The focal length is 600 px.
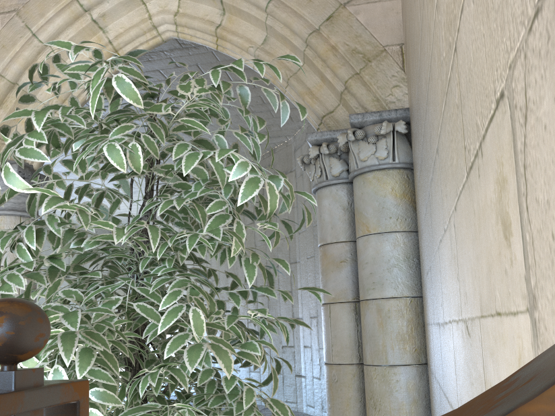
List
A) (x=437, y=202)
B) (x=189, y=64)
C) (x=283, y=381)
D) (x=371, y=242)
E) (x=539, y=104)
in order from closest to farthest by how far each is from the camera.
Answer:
(x=539, y=104) < (x=437, y=202) < (x=371, y=242) < (x=189, y=64) < (x=283, y=381)

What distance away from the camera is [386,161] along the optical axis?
84.4 inches

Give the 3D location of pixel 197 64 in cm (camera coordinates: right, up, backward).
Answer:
(-71, 127, -542)

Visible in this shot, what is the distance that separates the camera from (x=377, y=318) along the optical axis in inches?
81.6

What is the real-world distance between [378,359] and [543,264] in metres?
1.84

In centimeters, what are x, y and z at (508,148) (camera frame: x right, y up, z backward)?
(14, 4, -36)

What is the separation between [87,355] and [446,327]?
57 cm

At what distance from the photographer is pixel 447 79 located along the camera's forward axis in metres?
0.71

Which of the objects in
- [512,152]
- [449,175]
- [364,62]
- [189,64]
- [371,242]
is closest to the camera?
[512,152]

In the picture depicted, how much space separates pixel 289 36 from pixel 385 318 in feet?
3.94

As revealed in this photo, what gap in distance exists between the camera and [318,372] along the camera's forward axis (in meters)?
6.44

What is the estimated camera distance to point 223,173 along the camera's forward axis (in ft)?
3.63

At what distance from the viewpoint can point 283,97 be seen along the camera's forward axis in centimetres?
128

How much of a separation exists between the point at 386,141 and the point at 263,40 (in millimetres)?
787

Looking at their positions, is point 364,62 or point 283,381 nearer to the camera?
point 364,62

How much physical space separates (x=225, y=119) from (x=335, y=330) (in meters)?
1.28

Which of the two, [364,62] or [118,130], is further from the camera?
[364,62]

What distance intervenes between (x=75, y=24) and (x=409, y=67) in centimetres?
158

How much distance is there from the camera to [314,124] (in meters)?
2.54

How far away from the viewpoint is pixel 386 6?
2.33m

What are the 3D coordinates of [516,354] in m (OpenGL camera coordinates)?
(0.15, -0.09, -0.37)

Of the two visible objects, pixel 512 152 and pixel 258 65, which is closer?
pixel 512 152

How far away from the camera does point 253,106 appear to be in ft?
21.1
